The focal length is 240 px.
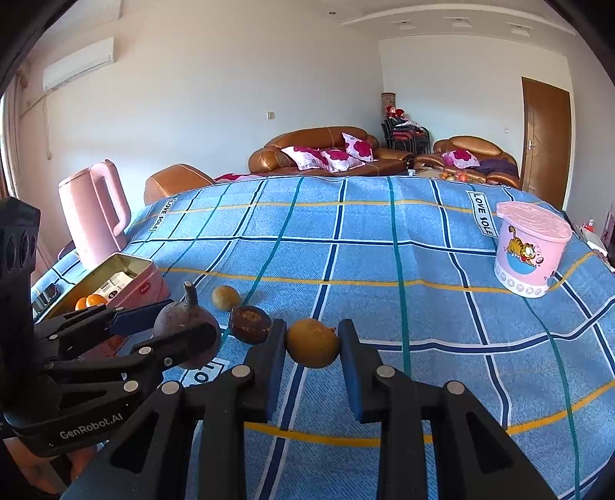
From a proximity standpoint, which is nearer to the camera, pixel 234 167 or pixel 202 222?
pixel 202 222

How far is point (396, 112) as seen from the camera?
3135 mm

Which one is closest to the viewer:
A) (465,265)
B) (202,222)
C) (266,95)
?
(465,265)

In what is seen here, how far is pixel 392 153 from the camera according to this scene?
9.696 ft

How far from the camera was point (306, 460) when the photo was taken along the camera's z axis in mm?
105

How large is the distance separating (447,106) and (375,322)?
13.818 feet

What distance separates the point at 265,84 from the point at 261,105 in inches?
11.79

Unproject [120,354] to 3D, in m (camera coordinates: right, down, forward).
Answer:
(-0.201, 0.095, 0.176)

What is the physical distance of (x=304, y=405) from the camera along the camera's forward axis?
0.455 feet

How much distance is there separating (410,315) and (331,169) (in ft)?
7.620

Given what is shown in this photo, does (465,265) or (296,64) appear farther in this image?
(296,64)

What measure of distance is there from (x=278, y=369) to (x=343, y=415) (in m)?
0.075

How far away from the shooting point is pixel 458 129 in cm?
276.2

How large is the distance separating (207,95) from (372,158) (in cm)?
212.4

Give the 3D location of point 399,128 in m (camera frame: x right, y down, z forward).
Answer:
(1.421, -2.167, 3.095)

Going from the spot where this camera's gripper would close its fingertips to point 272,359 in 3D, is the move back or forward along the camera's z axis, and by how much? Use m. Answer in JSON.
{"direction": "back", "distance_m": 0.043}

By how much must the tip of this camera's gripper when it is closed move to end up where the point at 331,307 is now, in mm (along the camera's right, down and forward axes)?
(18, 2, 86)

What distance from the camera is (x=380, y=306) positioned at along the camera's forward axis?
20.6cm

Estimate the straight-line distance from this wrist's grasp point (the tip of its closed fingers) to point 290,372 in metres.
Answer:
0.057

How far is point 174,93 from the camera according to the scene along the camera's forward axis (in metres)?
1.568

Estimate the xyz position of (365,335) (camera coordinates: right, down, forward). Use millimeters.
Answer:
(44, 57, 180)

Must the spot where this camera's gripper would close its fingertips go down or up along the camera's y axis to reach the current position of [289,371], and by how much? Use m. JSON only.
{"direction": "down", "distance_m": 0.043}

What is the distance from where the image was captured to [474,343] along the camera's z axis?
0.511 feet

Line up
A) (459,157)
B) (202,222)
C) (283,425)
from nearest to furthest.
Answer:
(283,425) → (202,222) → (459,157)

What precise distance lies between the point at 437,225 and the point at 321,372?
0.255 metres

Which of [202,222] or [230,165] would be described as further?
[230,165]

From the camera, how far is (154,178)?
1113 millimetres
